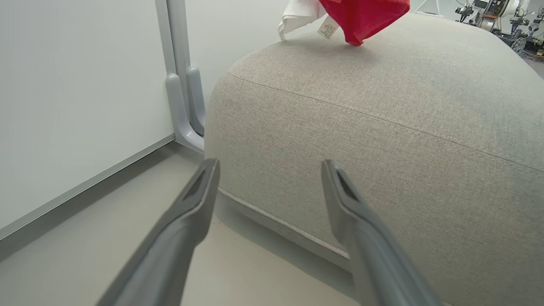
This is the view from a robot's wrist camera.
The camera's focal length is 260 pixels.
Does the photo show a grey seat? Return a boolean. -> True
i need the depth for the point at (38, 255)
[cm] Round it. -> 45
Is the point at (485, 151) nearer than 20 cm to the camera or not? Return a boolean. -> False
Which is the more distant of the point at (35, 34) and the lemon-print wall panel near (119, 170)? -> Lemon-print wall panel not visible
